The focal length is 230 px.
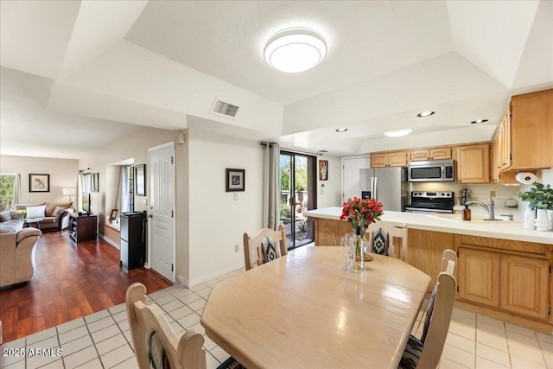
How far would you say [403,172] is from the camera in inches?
187

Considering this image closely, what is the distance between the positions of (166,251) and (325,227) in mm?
2388

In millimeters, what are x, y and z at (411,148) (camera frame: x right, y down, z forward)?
(2789, -749, 4750)

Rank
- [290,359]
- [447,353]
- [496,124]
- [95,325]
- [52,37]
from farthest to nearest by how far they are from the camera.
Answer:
1. [496,124]
2. [95,325]
3. [447,353]
4. [52,37]
5. [290,359]

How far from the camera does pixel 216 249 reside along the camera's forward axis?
3.38 m

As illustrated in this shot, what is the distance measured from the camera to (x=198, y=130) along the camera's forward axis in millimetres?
3084

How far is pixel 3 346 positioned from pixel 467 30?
4383mm

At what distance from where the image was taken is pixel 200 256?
3.18 m

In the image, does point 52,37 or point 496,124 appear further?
point 496,124

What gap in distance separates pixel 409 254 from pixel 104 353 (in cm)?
316

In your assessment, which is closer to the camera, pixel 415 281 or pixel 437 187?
pixel 415 281

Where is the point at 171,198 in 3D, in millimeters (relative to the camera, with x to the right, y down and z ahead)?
(-1516, 200, 3324)

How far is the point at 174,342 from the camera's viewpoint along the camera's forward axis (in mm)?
574

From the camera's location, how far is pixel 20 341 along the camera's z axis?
2.04 m

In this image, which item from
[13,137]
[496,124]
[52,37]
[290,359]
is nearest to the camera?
[290,359]

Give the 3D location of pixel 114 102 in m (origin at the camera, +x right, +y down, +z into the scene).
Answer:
(-1.42, -0.72, 2.03)

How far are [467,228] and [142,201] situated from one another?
4820 millimetres

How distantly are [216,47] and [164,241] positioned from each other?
280cm

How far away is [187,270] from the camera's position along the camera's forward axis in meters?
3.08

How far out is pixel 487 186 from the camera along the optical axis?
4.18 m

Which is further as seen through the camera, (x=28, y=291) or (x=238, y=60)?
(x=28, y=291)

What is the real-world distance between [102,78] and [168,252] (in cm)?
241

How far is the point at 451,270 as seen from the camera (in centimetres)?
108
